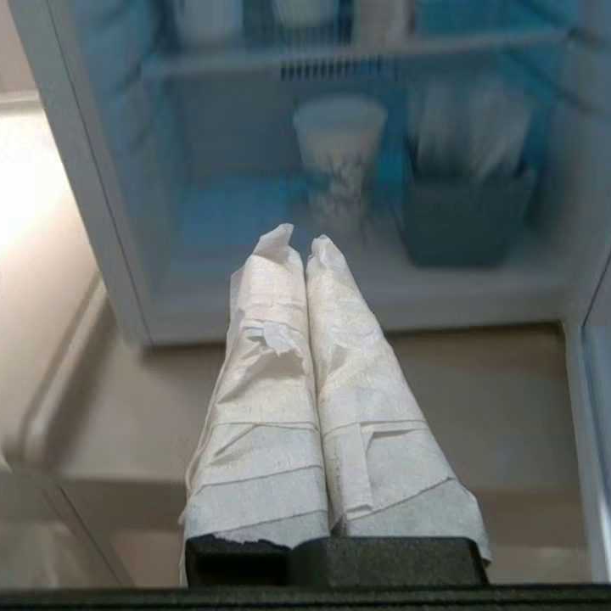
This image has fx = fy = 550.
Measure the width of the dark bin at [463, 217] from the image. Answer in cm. 8.6
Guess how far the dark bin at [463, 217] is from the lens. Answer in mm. 393
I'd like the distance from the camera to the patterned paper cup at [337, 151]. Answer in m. 0.437
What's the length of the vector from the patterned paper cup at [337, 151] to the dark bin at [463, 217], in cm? 11.2
